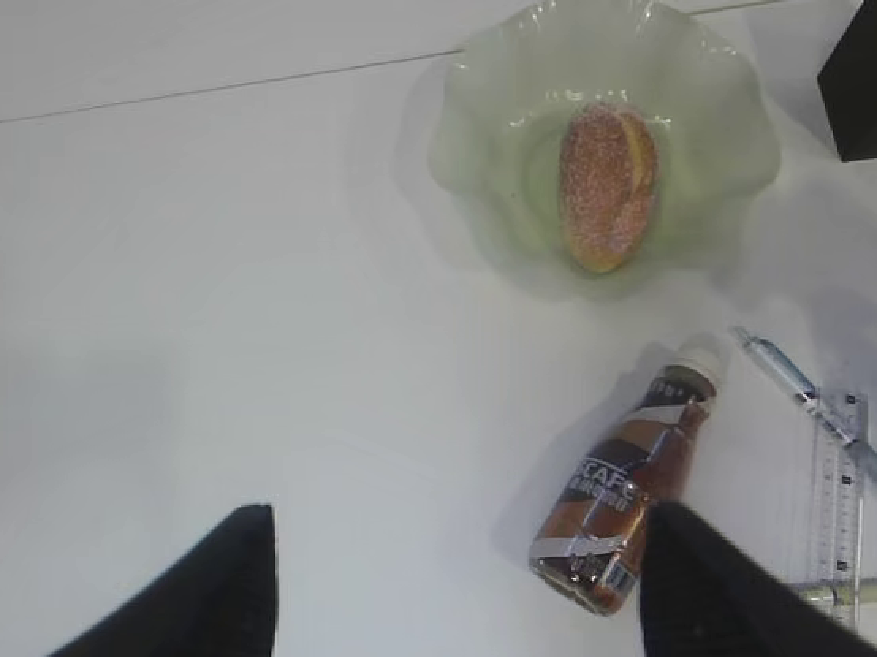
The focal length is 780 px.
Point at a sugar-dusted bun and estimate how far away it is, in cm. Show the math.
Pixel: (610, 154)
Edges: (604, 271), (611, 107)
Span in pixels = sqrt((611 - 604)^2 + (271 - 107)^2) = 164 px
Actual span ≈ 10.5 cm
Depth = focal length * actual span / span in pixels = 780 * 10.5 / 164 = 49.9 cm
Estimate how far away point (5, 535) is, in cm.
49.9
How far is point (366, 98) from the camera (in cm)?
58.1
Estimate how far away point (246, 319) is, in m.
0.53
